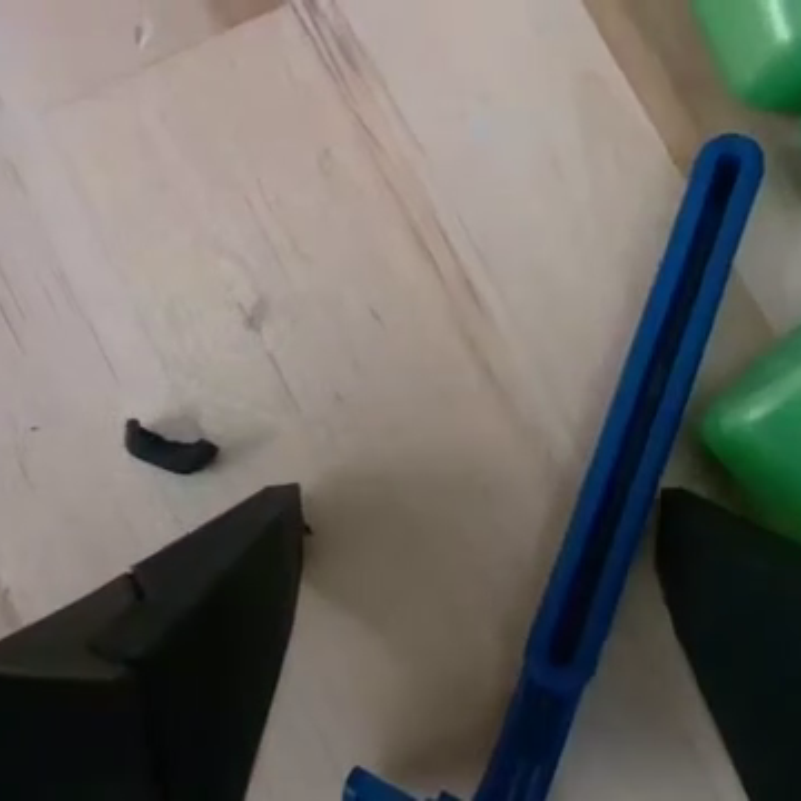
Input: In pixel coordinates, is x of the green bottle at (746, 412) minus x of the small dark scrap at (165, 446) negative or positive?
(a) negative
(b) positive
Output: b
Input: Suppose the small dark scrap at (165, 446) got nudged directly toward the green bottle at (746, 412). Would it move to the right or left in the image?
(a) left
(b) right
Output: b
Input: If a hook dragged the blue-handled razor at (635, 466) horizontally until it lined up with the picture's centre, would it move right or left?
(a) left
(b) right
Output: a
